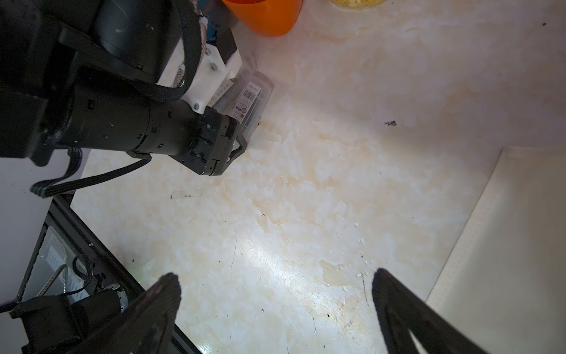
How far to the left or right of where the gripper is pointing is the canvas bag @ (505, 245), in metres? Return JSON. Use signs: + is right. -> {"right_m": 0.231}
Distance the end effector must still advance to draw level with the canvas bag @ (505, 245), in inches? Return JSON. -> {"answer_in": 3.4}
